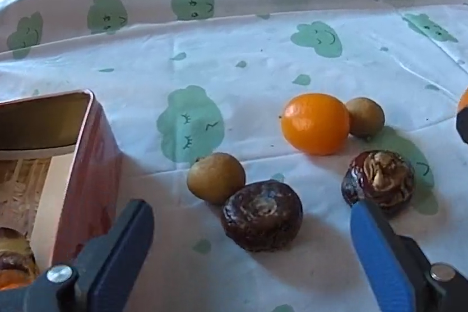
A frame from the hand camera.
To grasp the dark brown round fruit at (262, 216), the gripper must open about 0.035 m.
